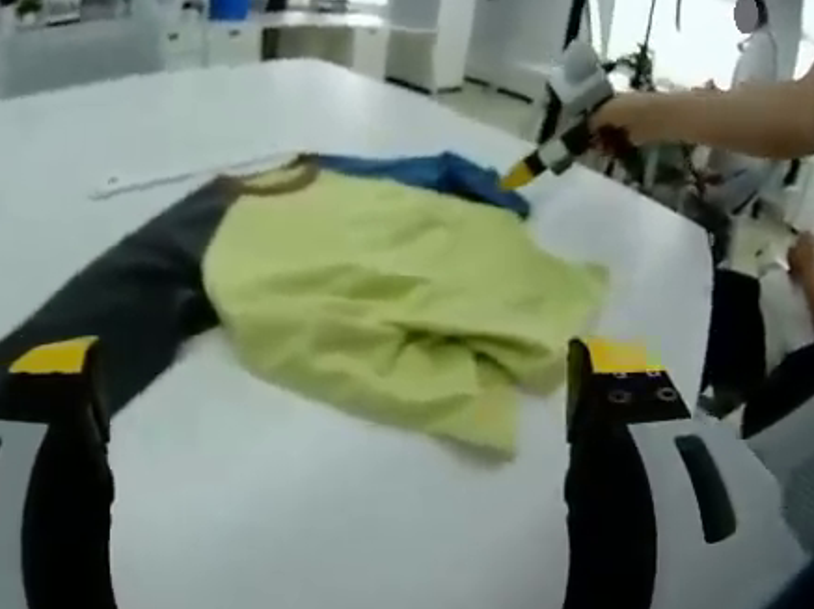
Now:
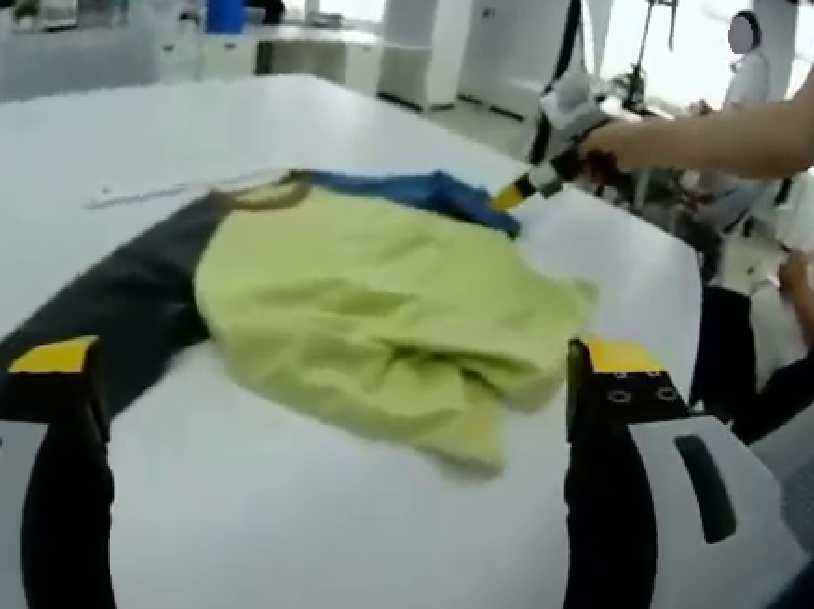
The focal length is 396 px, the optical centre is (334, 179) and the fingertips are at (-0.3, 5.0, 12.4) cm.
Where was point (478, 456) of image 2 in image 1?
[491, 442]
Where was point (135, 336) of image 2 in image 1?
[144, 326]
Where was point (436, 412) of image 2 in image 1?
[449, 397]
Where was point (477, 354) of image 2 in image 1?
[489, 336]
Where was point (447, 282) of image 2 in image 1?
[457, 264]
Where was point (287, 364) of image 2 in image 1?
[298, 351]
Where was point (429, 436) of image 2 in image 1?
[442, 422]
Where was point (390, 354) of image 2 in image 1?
[402, 338]
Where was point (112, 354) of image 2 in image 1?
[117, 349]
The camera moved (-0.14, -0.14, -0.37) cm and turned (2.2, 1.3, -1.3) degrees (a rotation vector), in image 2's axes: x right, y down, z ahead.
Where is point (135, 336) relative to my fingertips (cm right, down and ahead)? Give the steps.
Same point in image 1: (144, 326)
Lens distortion: too large to triangulate
Depth ≈ 24.5 cm
Right of the camera ≈ -14.5 cm
Down from the camera ≈ 11.4 cm
Offset = (right, down, depth) - fingertips = (-14.5, 11.4, 24.5) - (-0.3, 5.0, 12.4) = (-14.2, 6.4, 12.1) cm
Would the fingertips close on that exact spot? no
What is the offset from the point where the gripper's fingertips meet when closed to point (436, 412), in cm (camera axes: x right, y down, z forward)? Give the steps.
Same point in image 1: (449, 397)
Lens distortion: too large to triangulate
Depth ≈ 21.5 cm
Right of the camera ≈ 6.6 cm
Down from the camera ≈ 14.9 cm
Offset = (right, down, depth) - fingertips = (6.6, 14.9, 21.5) - (-0.3, 5.0, 12.4) = (6.9, 9.9, 9.1) cm
Would the fingertips close on that exact spot? no
